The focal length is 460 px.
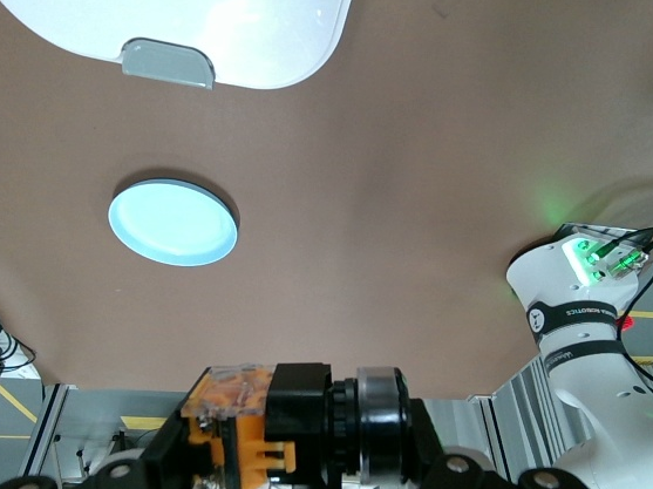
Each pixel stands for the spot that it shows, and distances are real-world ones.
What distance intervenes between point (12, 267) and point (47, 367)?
1.390ft

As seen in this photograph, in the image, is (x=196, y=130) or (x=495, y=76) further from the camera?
(x=196, y=130)

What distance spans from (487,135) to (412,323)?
48.4cm

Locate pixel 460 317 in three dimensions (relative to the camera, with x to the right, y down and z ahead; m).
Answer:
(0.279, 0.152, 0.943)

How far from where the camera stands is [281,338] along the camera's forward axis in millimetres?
994

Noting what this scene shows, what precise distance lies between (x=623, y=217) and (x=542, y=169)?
19.9 centimetres

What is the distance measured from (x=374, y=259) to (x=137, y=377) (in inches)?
28.85

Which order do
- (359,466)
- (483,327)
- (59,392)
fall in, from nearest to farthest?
(359,466), (483,327), (59,392)

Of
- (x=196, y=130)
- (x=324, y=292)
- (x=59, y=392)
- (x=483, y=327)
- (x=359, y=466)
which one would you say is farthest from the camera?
(x=59, y=392)

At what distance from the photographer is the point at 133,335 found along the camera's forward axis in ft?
3.20

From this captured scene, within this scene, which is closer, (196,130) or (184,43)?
(184,43)

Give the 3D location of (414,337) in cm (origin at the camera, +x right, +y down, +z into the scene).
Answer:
(19.5, 20.6, 100.4)

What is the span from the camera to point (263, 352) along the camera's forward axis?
1.04m

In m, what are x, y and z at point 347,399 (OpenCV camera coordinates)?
(0.006, 0.046, 0.135)

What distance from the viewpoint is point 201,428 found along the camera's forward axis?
130mm

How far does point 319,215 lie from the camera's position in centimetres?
69.2

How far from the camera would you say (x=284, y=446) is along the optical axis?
0.12m

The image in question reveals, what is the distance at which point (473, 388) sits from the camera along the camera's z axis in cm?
125.1

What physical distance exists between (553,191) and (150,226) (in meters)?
0.61

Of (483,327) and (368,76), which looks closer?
(368,76)

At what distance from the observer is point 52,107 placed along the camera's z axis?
1.756ft

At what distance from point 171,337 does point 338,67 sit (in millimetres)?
708

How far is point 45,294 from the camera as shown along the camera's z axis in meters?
0.84
